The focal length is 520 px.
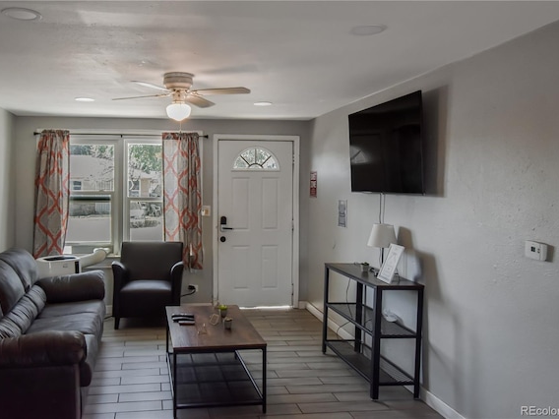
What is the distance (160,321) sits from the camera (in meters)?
5.82

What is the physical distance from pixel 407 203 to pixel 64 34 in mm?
2677

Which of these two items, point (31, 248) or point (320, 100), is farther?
point (31, 248)

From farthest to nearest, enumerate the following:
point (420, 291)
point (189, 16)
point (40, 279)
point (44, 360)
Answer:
point (40, 279) → point (420, 291) → point (44, 360) → point (189, 16)

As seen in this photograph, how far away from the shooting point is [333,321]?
18.7 feet

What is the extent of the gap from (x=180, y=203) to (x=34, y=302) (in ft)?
7.26

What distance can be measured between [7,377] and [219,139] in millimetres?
3969

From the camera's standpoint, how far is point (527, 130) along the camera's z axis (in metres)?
2.78

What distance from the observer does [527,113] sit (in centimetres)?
278

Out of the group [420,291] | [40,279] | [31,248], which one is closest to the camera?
[420,291]

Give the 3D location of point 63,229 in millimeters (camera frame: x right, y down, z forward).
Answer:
(-2521, 235, 5980)

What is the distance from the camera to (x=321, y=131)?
239 inches

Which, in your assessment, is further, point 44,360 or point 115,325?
point 115,325

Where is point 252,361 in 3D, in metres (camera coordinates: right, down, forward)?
(-0.24, 1.34, 4.55)

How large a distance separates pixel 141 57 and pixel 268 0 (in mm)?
1311

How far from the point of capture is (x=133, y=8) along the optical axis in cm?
234

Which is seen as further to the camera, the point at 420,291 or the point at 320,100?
the point at 320,100

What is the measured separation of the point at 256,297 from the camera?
6.57m

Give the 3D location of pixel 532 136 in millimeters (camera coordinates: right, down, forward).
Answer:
(1327, -384, 2733)

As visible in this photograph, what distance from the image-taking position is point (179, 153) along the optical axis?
620 cm

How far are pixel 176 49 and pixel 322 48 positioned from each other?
87 cm

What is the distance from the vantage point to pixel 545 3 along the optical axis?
2.28 m

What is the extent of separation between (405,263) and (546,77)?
1.83 metres
